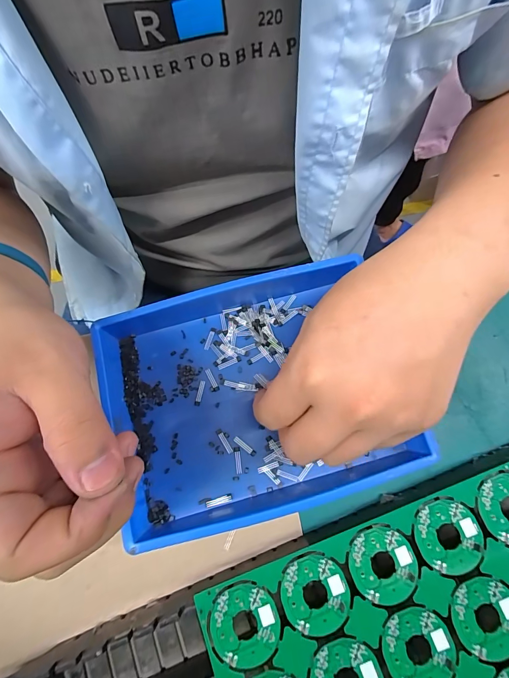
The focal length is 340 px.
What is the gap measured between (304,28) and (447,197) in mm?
112

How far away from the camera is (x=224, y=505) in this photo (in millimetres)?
230

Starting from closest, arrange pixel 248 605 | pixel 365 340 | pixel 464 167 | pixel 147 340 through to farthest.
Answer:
pixel 365 340, pixel 248 605, pixel 464 167, pixel 147 340

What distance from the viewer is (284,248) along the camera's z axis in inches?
12.67

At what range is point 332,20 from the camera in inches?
5.92

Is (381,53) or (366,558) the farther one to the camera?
(366,558)

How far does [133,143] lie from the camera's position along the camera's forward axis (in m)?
0.221

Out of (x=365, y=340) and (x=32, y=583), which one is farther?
(x=32, y=583)

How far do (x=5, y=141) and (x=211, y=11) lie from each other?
16.4 centimetres

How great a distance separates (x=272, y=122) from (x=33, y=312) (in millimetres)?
179

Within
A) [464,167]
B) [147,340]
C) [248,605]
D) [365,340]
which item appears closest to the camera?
[365,340]

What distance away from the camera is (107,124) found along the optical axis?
0.205 m

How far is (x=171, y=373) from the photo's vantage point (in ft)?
0.834

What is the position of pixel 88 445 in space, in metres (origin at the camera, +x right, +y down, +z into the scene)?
(-0.068, 0.043, 0.137)

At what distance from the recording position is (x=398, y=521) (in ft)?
0.664

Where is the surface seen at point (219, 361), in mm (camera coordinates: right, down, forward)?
(-27, 17, 255)

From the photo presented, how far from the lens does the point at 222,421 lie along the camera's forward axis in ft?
0.800

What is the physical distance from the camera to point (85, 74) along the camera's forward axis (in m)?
0.180

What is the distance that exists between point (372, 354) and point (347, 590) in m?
0.142

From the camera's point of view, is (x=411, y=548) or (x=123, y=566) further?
(x=123, y=566)

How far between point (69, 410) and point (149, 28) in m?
0.180

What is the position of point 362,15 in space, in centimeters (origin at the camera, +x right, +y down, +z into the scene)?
(4.9, -14.7, 15.2)

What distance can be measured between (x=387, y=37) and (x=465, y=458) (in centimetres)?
26.0
